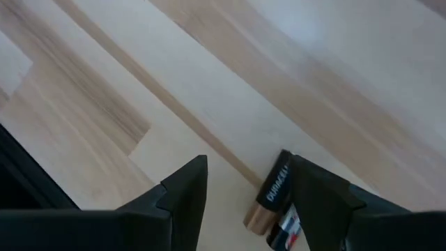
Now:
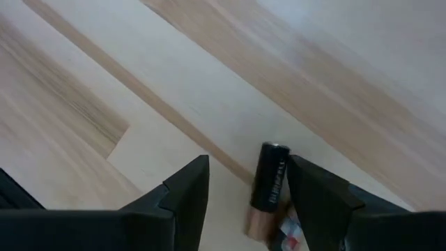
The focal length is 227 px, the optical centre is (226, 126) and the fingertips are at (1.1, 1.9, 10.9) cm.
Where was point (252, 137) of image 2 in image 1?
[260, 142]
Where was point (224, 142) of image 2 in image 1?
[234, 145]
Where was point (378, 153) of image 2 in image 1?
[376, 166]
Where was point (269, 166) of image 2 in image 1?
[274, 169]
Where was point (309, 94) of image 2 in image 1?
[315, 107]
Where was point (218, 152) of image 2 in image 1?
[229, 155]
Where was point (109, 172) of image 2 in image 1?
[130, 168]
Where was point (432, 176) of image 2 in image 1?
[425, 190]
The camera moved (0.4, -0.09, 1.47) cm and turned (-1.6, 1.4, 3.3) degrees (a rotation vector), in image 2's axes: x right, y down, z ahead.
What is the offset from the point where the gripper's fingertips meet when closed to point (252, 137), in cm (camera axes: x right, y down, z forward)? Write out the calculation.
Match in image 1: (260, 142)
Lens distortion: small
With the camera's turn undone = (260, 142) rotated by (1.6, -1.4, -3.3) degrees = (255, 134)
Shift in x = 255 - 252 = 3 px, too small to triangulate
Estimated depth ≈ 12.9 cm
Right of the camera = (x - centre x) * depth / focal length = (252 - 226) * 12.9 / 227 = 1.5 cm
Down from the camera = (y - centre y) * depth / focal length = (137 - 126) * 12.9 / 227 = 0.6 cm
From the fingertips = (right, down, depth) - fingertips = (1.5, 0.6, 12.9) - (1.1, 1.9, 10.9) = (0.4, -1.3, 2.0) cm
Would closing now pinch that exact spot? no
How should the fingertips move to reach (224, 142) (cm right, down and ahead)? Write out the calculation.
Match in image 1: (234, 145)
Lens distortion: small
With the camera's turn undone = (234, 145) rotated by (1.6, -1.4, -3.3) degrees = (229, 138)
Shift in x = 229 - 224 = 5 px, too small to triangulate
Estimated depth ≈ 13.1 cm
Right of the camera = (x - centre x) * depth / focal length = (224 - 226) * 13.1 / 227 = -0.1 cm
Down from the camera = (y - centre y) * depth / focal length = (142 - 126) * 13.1 / 227 = 0.9 cm
From the fingertips = (right, down, depth) - fingertips = (-0.1, 0.9, 13.1) - (1.1, 1.9, 10.9) = (-1.2, -1.0, 2.2) cm
Would closing now pinch that exact spot? no
